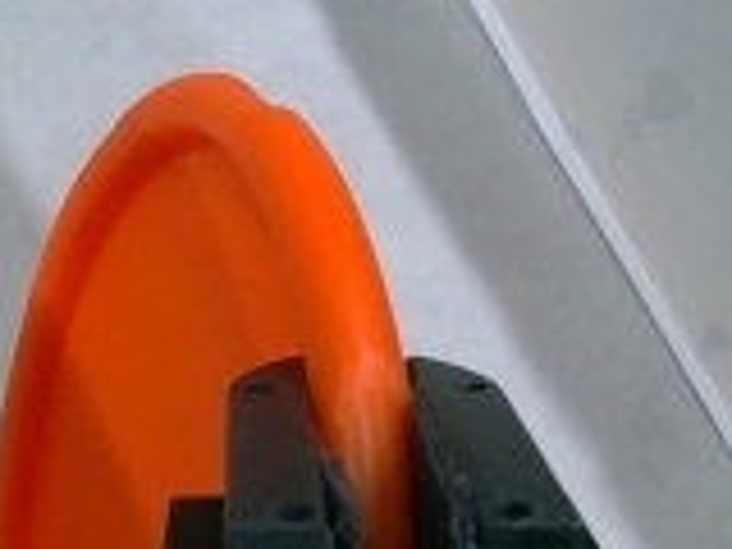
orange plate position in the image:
(189, 349)
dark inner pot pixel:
No dark inner pot visible
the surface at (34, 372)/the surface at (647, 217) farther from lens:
The surface at (647, 217)
